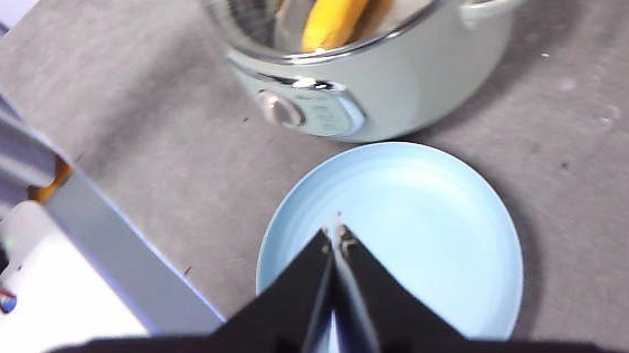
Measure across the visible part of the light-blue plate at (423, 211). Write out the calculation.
Real span ≈ 19.4 cm
Edge pixels: (280, 205), (520, 257)
Span in the image = √((520 - 280)² + (257 - 205)²) = 246 px
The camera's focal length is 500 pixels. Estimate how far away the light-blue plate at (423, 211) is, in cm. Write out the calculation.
Distance = focal length · real span / span in the image = 500 · 19.4 / 246 = 39.4 cm
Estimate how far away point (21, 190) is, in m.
1.65
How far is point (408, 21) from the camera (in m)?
0.33
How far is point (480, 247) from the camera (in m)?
0.37
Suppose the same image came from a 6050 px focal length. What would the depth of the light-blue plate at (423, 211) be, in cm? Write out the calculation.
Distance = focal length · real span / span in the image = 6050 · 19.4 / 246 = 477.1 cm
